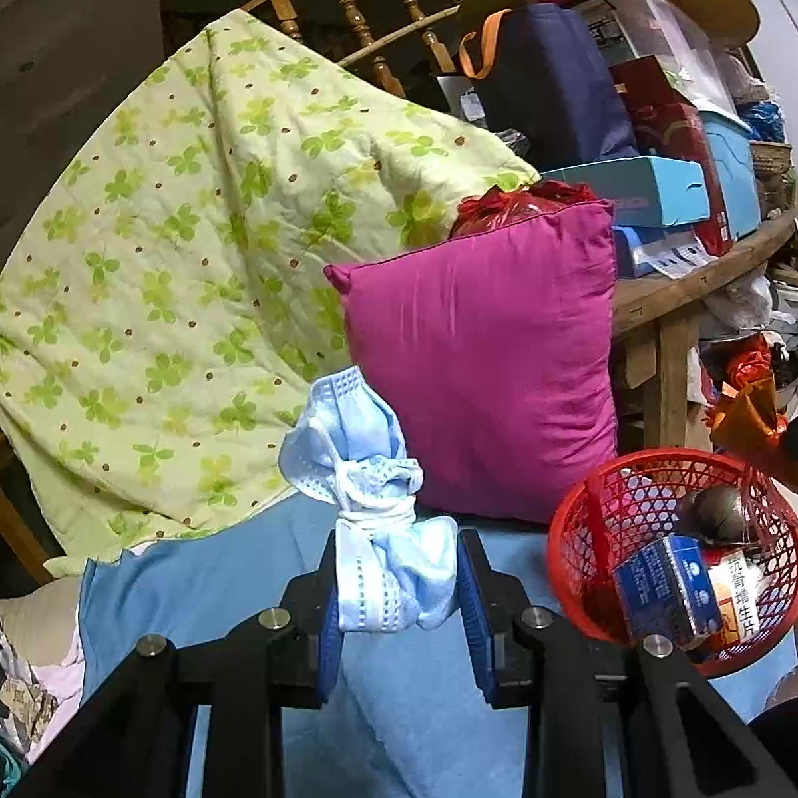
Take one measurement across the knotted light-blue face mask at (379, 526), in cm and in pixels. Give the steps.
True size ≈ 7.1 cm
Endpoints: (323, 377), (415, 621)
Size in the image = √((415 − 323)² + (621 − 377)²) = 261 px
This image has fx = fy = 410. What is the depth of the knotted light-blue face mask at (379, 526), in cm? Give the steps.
Distance from the camera = focal length × true size ÷ size in the image = 410 × 7.1 ÷ 261 = 11.2 cm
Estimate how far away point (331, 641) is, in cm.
8.2
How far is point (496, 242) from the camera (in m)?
0.374
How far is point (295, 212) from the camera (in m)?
0.685
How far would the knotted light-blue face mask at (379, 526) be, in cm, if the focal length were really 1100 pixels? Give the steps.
Distance from the camera = focal length × true size ÷ size in the image = 1100 × 7.1 ÷ 261 = 29.9 cm
